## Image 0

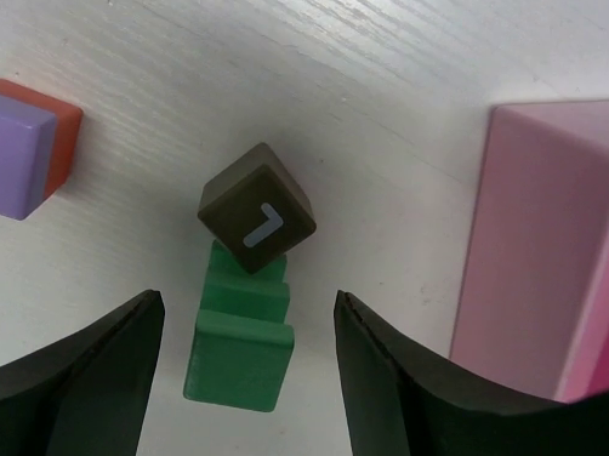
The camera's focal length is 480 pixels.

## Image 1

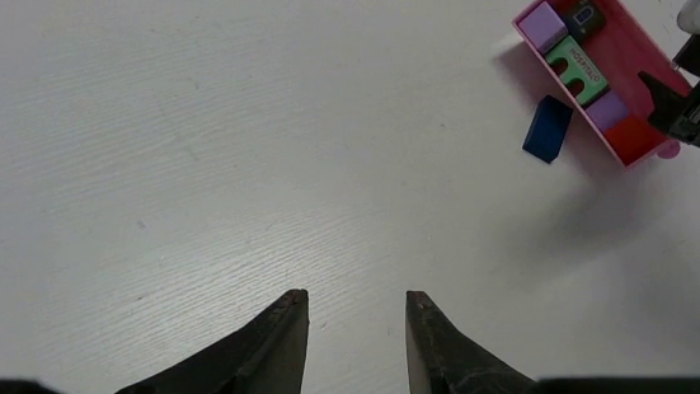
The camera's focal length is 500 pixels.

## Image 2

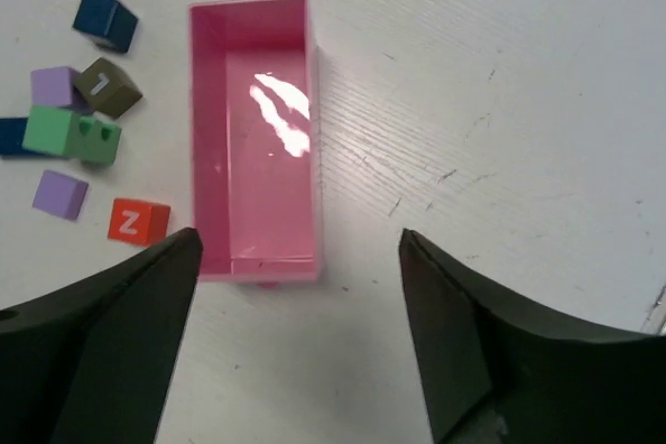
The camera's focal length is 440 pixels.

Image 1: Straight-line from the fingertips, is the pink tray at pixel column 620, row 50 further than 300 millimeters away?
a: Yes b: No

a

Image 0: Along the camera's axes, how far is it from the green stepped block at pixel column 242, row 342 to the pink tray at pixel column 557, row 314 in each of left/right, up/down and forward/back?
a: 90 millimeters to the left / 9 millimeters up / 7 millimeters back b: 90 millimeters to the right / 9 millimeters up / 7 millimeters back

b

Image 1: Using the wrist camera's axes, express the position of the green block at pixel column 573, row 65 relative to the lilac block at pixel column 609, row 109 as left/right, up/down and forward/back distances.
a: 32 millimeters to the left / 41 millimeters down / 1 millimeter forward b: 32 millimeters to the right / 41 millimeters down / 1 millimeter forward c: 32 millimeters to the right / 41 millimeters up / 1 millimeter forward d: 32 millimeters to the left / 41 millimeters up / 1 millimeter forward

d

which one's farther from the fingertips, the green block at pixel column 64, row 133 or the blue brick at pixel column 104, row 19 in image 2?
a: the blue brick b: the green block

a

